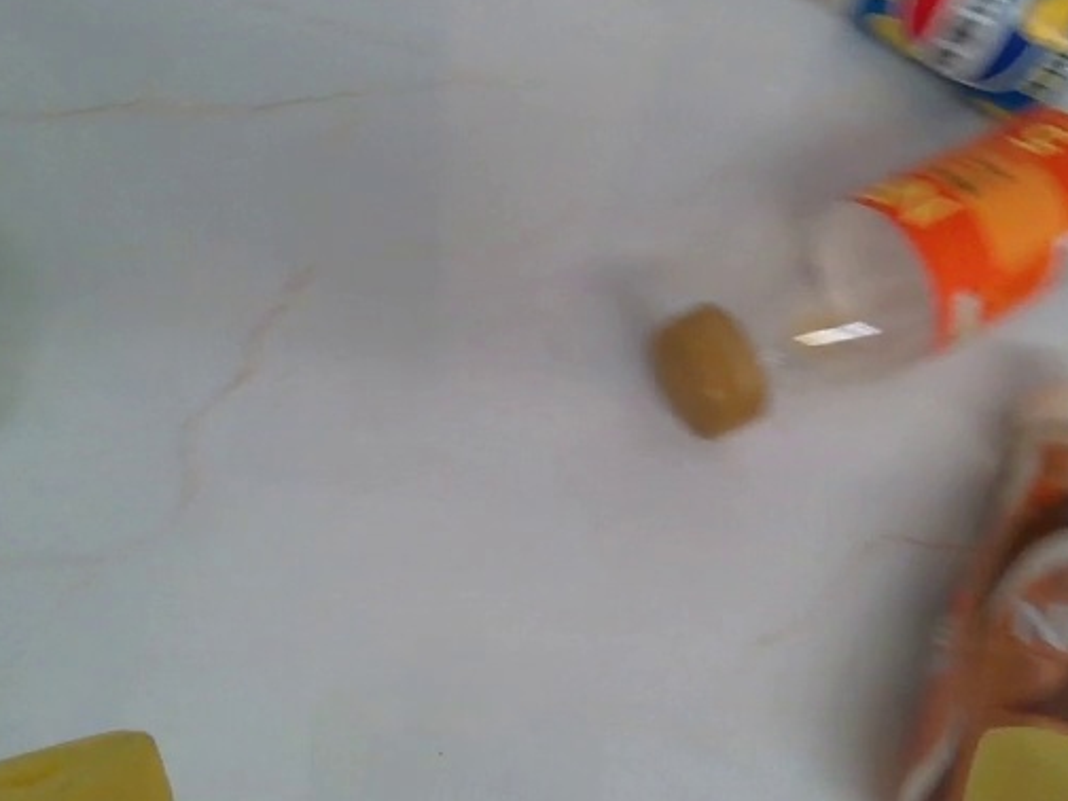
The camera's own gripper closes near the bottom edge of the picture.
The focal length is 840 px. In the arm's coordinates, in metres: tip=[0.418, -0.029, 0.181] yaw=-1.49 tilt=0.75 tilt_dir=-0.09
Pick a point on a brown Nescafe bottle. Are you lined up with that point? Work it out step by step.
Brown Nescafe bottle: pixel (1045, 645)
Spot straight below the gripper: (483, 734)
Error right in the image ≈ 0.147 m
Error up in the image ≈ 0.021 m
Image right, in the arm's axes = (cos(yaw), sin(yaw)) = (cos(-1.49), sin(-1.49)) = (0.081, -0.997)
Image up, in the arm's axes = (-sin(yaw), cos(yaw)) = (0.997, 0.081)
Move = error right * image right + error up * image up = 0.147 * (0.081, -0.997) + 0.021 * (0.997, 0.081) = (0.033, -0.145) m
Target = tip + move = (0.418, -0.029) + (0.033, -0.145) = (0.451, -0.174) m
Distance to move = sqrt(0.033^2 + (-0.145)^2) = 0.149 m
Lined up (within 0.02 m)? 0.149 >= 0.02, so no
